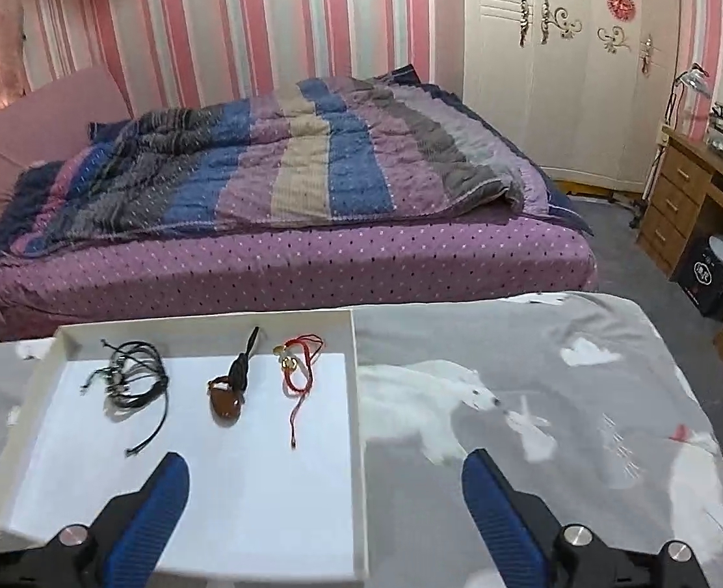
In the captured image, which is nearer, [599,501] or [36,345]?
[599,501]

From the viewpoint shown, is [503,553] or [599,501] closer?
[503,553]

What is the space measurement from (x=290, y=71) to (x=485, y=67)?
127.6 cm

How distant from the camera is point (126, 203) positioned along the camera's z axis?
1.13 metres

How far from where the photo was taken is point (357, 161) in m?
1.25

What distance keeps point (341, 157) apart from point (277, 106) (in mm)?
838

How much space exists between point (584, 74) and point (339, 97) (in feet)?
4.92

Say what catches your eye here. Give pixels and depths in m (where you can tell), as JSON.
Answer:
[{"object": "striped wall", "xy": [75, 13]}, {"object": "worktop", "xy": [582, 371], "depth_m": 0.359}]

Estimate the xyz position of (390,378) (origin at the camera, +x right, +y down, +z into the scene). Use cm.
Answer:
(2.7, 7.5, 35.5)

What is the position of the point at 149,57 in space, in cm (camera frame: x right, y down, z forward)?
(-139.7, -171.3, 215.6)

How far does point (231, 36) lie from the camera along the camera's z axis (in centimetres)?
217.8

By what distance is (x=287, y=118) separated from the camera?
1.63m

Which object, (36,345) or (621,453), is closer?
(621,453)

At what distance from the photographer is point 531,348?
0.38 meters

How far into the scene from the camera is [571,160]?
2.28 m

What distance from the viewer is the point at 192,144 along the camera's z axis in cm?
145.6

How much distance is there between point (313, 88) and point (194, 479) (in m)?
2.39

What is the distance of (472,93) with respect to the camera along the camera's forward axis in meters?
2.02
